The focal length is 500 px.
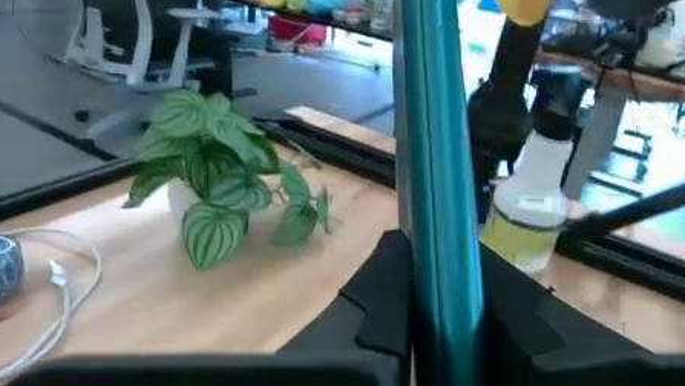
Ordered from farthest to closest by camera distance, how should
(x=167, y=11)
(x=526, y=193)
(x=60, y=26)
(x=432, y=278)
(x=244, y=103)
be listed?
(x=60, y=26) > (x=244, y=103) > (x=167, y=11) > (x=526, y=193) > (x=432, y=278)

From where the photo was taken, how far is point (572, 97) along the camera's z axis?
0.435 m

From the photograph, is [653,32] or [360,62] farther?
[360,62]

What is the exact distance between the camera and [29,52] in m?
3.573

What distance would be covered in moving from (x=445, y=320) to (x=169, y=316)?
1.419 ft

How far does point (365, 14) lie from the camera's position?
7.222 ft

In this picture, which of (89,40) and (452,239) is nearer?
(452,239)

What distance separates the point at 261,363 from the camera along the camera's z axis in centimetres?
3.7

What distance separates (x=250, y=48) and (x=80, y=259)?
3729 millimetres

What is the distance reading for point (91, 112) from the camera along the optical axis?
9.075 ft

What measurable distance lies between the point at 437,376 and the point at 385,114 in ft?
10.404

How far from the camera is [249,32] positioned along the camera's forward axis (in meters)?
3.911

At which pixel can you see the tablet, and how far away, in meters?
(434, 107), 0.085 meters

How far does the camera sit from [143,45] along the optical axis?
2.328m

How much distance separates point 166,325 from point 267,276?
0.112 m

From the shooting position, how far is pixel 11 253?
1.498 feet

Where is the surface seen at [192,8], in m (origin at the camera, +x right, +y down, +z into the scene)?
(-0.709, -0.880, 2.395)

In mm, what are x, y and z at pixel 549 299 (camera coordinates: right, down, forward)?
(31, 16, 72)
